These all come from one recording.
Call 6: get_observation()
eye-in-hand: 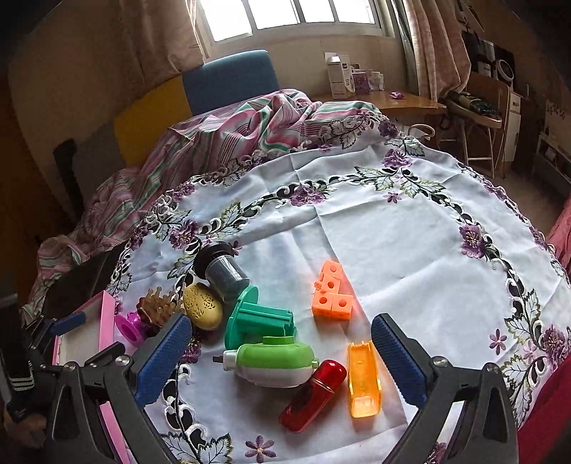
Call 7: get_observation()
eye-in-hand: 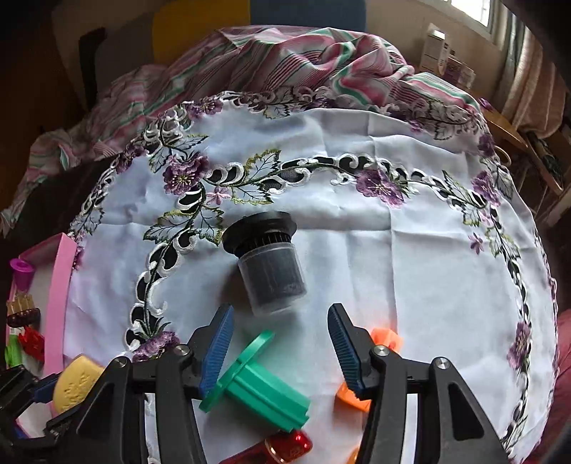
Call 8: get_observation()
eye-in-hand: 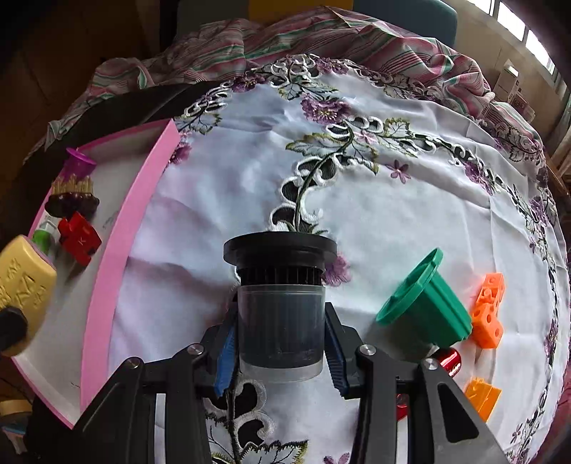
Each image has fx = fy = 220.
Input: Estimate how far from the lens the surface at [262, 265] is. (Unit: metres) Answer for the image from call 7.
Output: 0.138 m.
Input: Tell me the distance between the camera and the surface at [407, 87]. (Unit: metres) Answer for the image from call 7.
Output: 0.236 m.
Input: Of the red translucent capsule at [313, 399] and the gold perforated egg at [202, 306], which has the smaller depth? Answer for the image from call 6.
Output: The red translucent capsule.
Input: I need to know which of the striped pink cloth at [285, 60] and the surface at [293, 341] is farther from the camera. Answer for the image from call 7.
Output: The striped pink cloth at [285, 60].
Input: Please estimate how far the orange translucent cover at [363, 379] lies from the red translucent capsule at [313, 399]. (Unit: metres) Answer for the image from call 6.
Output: 0.043 m.
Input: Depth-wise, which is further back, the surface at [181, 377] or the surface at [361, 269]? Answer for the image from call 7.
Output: The surface at [361, 269].
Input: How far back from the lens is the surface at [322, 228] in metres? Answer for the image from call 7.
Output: 0.198 m.
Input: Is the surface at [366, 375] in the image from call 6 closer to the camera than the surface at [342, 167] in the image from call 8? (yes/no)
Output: Yes.
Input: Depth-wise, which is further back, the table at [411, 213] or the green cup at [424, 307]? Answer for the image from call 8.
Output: The table.
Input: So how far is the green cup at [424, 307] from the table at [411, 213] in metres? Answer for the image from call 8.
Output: 0.095 m.
